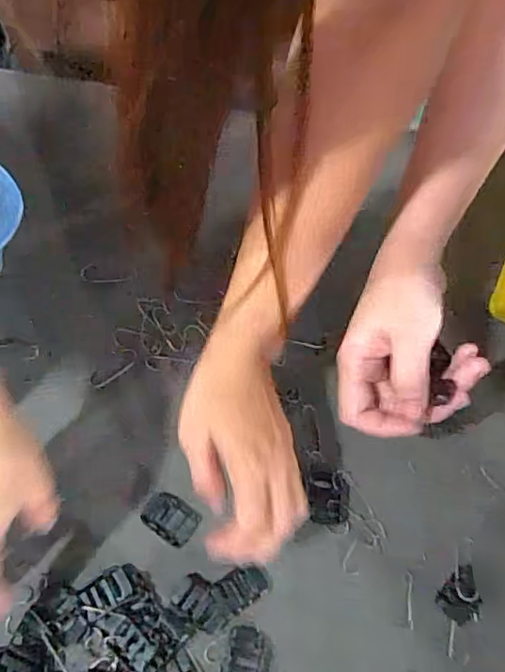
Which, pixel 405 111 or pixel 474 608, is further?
pixel 474 608

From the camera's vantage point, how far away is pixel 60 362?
414 mm

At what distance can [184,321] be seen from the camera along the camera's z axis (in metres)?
0.43

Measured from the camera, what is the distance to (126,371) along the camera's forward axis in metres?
0.42

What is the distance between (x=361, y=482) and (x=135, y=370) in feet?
0.63

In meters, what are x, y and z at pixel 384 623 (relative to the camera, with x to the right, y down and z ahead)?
(0.092, 0.206, 0.397)

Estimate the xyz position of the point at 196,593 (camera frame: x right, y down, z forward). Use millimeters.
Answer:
(-41, 183, 377)

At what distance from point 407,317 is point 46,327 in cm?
26.6

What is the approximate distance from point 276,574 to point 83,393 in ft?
0.65

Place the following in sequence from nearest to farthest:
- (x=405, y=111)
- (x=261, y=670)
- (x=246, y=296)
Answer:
(x=405, y=111), (x=246, y=296), (x=261, y=670)

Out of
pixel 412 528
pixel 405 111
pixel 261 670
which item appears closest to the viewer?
pixel 405 111

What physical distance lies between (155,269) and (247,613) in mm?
265

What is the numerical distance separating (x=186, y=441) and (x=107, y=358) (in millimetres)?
120

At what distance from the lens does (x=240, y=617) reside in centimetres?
37.9

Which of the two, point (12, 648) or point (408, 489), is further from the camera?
point (408, 489)

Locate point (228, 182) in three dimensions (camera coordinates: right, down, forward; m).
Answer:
(-0.020, -0.115, 0.417)

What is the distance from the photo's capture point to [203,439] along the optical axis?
338mm

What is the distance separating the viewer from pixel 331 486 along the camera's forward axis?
0.42m

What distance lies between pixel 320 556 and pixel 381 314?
0.19 m

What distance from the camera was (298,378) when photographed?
43.2 cm

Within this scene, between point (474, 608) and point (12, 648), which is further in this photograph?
point (474, 608)

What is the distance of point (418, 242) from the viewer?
0.34 meters

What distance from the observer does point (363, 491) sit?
1.376 ft
